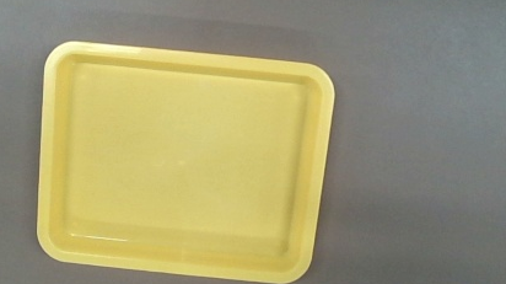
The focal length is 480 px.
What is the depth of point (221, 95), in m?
0.571
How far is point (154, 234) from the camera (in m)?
0.600
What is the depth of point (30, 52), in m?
0.571
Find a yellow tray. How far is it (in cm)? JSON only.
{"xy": [186, 164], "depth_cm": 58.5}
